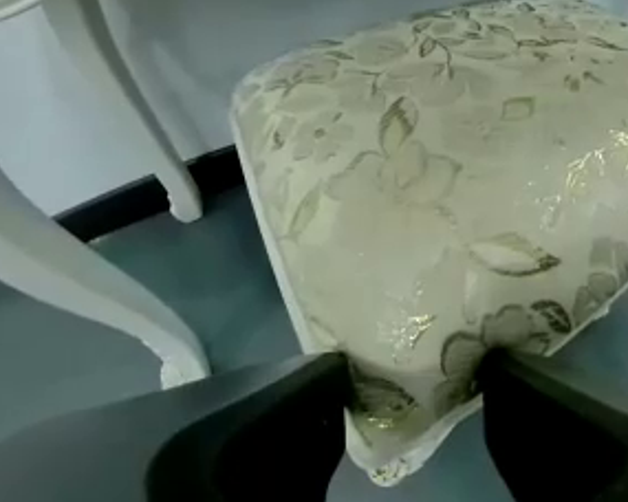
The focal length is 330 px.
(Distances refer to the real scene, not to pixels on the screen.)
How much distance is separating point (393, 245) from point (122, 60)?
0.614 m

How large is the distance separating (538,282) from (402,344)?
0.047m

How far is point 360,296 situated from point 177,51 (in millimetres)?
639

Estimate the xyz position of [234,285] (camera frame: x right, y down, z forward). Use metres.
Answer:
(-0.150, 0.065, 0.660)

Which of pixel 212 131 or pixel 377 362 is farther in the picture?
pixel 212 131

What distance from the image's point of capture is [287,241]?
0.405ft

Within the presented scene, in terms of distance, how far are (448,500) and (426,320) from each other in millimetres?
465

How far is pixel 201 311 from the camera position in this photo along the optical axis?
647mm

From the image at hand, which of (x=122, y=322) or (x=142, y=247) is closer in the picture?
(x=122, y=322)

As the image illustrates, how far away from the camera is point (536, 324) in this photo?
88mm

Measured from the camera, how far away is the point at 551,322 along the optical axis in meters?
0.087

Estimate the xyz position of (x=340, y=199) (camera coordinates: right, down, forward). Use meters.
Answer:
(0.009, -0.018, 0.117)

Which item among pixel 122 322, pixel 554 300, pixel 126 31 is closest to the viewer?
pixel 554 300

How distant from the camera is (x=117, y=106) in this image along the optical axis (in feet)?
1.686

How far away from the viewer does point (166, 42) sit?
536 mm

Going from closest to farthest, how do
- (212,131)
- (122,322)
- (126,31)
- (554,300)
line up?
1. (554,300)
2. (122,322)
3. (126,31)
4. (212,131)

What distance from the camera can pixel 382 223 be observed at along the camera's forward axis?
10.9 centimetres

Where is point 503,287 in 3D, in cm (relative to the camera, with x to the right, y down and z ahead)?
(5.6, 1.3, 9.1)

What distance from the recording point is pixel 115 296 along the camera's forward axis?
380mm

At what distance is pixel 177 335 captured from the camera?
48.8cm

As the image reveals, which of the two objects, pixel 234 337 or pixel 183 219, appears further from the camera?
pixel 183 219

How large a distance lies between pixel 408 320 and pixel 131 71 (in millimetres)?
690

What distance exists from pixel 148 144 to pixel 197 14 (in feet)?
0.789
